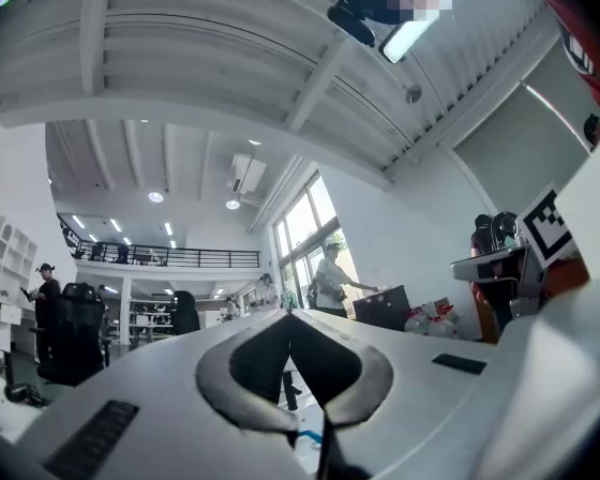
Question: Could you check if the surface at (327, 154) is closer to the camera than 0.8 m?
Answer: no

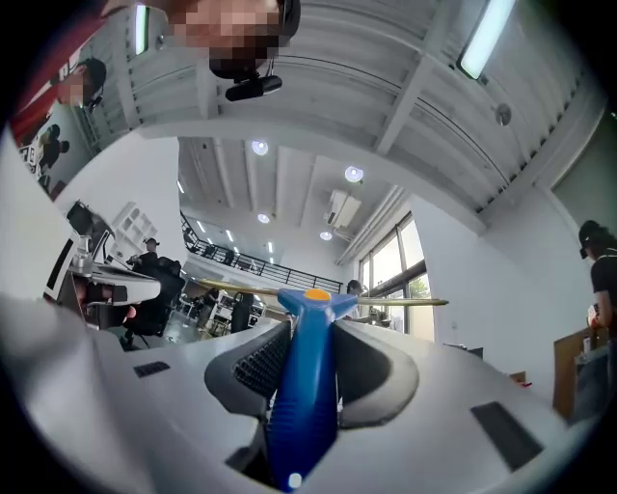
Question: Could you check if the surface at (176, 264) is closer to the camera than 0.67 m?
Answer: no

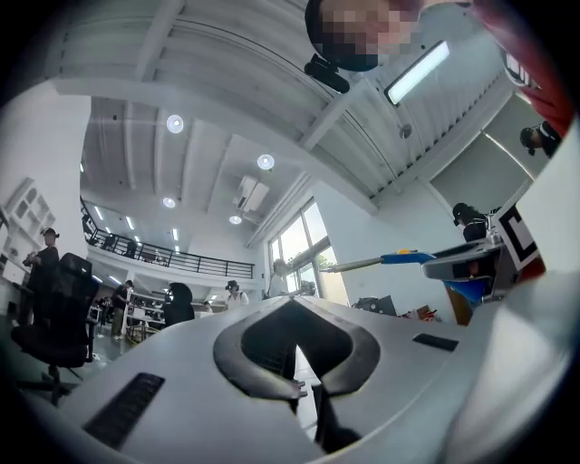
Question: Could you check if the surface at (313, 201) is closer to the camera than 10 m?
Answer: yes

